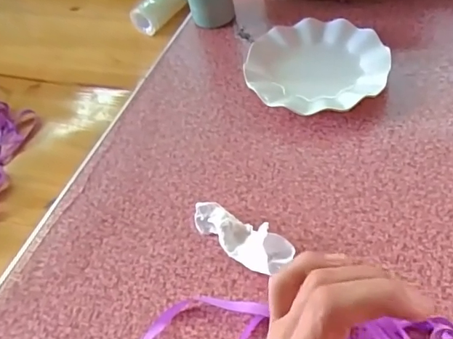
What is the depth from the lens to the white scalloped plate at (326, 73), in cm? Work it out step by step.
Edges: (242, 66), (391, 66)
Physical size parallel to the image plane ≈ 19.6 cm
Apparent size = 391 - 242 = 149 px
Focal length ≈ 470 px
Distance from the camera = focal length × physical size / apparent size = 470 × 19.6 / 149 = 61.8 cm
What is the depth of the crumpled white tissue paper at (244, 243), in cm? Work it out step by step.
Edges: (195, 204), (291, 261)
Physical size parallel to the image plane ≈ 10.8 cm
Apparent size = √((291 - 195)² + (261 - 204)²) = 112 px
Distance from the camera = focal length × physical size / apparent size = 470 × 10.8 / 112 = 45.3 cm
